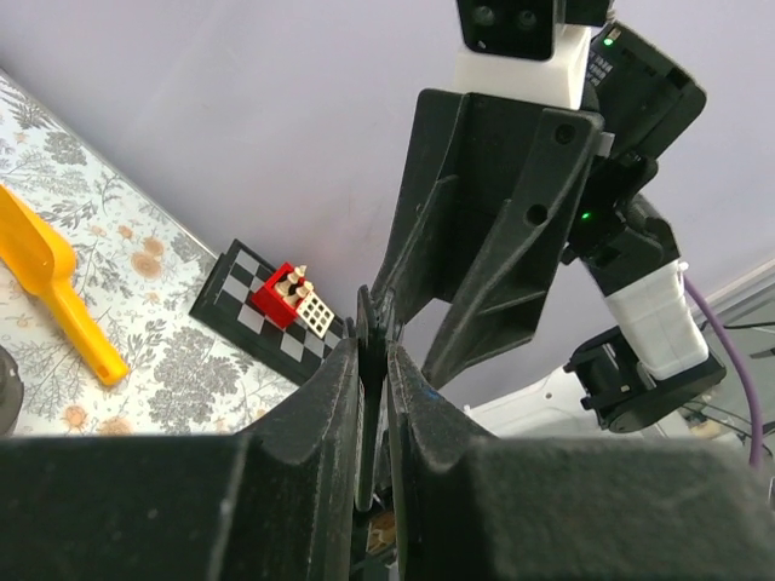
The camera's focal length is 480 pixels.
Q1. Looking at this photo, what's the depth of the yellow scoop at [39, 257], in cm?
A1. 46.0 centimeters

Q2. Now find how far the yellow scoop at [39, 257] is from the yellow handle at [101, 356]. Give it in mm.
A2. 114 millimeters

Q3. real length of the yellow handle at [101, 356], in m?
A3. 0.113 meters

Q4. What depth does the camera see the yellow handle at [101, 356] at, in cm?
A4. 46.7 centimeters

